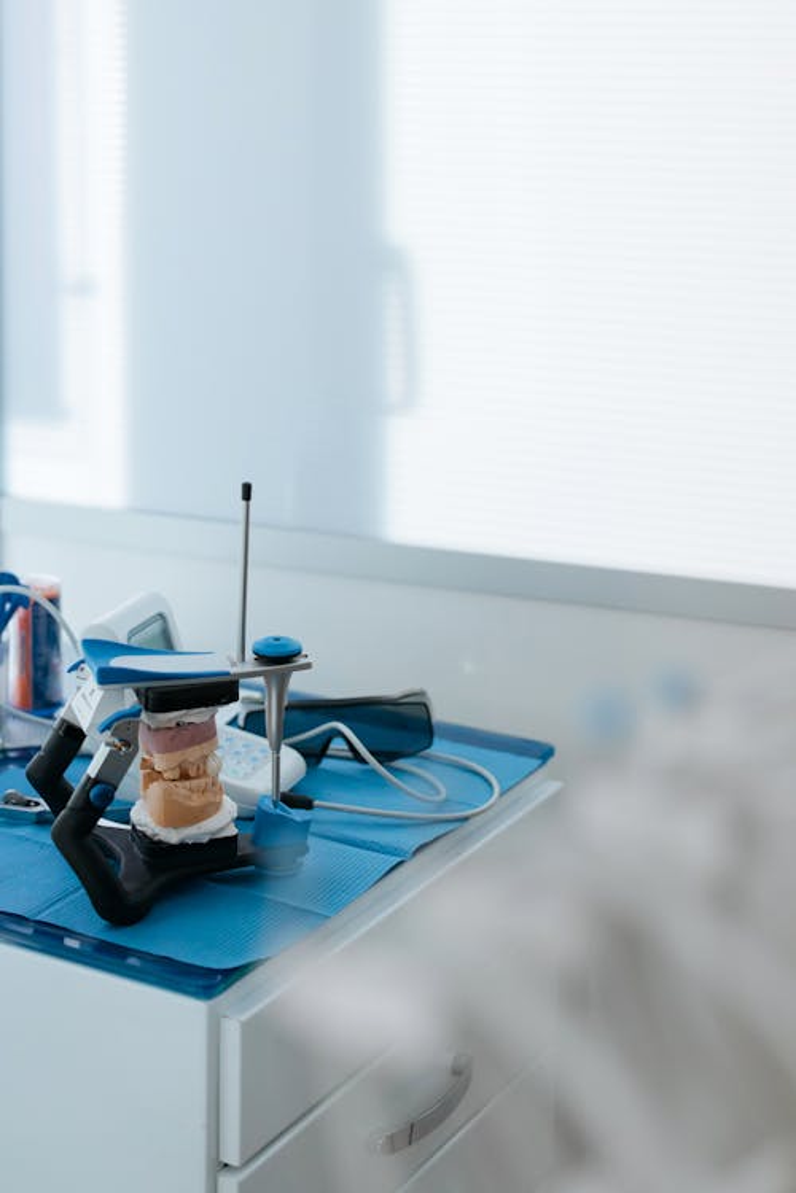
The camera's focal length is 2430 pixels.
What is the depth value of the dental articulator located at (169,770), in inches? about 56.4 in
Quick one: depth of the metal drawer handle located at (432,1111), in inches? about 60.0 in
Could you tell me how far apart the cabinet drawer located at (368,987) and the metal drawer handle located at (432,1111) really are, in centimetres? about 11.3 cm
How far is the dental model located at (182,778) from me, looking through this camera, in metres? about 1.442 m
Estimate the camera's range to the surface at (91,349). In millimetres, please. about 1935 mm
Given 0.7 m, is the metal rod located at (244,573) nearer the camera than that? no
